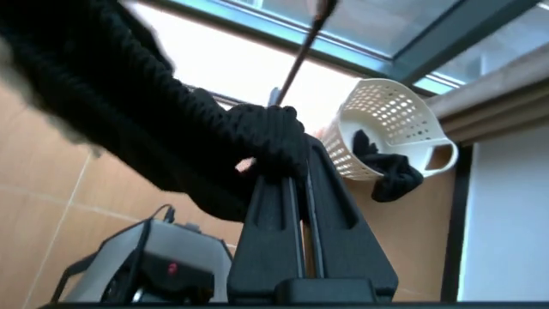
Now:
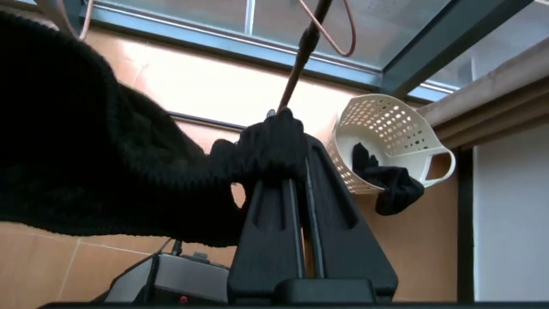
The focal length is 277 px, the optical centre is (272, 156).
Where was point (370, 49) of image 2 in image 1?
[381, 35]
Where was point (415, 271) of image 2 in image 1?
[403, 261]
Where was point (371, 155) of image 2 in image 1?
[371, 143]
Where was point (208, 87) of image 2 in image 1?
[212, 59]
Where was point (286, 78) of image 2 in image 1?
[293, 57]
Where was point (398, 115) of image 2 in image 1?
[404, 103]
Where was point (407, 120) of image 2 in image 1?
[413, 109]
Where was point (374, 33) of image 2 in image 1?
[388, 16]
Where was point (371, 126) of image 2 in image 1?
[374, 113]
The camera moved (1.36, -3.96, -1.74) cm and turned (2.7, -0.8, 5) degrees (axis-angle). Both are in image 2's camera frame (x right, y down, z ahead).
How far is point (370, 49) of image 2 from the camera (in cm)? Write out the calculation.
In image 1: (381, 35)
Lens distortion: small
With the camera's turn undone = (381, 35) rotated by (-2.7, 0.8, -5) degrees = (373, 41)
Parallax in y = 41 - 49 = -8 px, too small to triangulate
Estimated depth: about 128.7 cm
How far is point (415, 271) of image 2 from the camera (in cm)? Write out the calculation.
In image 1: (403, 261)
Lens distortion: small
With the camera's turn undone = (403, 261) rotated by (-2.7, 0.8, -5) degrees = (420, 265)
Parallax in y = 265 - 271 = -6 px, too small to triangulate
Estimated depth: about 129.6 cm
